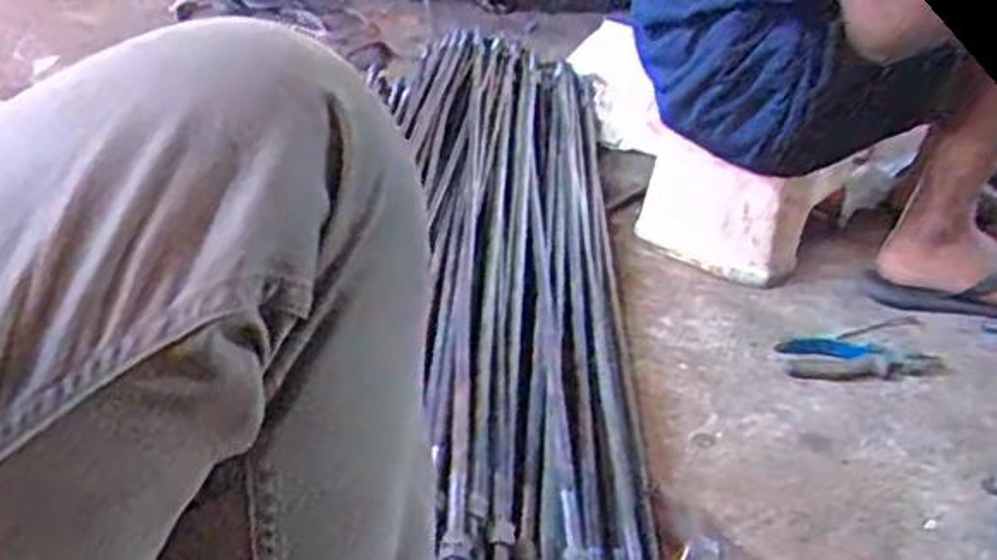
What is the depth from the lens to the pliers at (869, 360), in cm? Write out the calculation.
Edges: (776, 352), (942, 361)
Actual size across the view ≈ 17.9 cm
Size in pixels = √((942 - 776)² + (361 - 352)²) = 166 px
Focal length ≈ 960 px
Distance = focal length · actual size / size in pixels = 960 · 17.9 / 166 = 103.5 cm
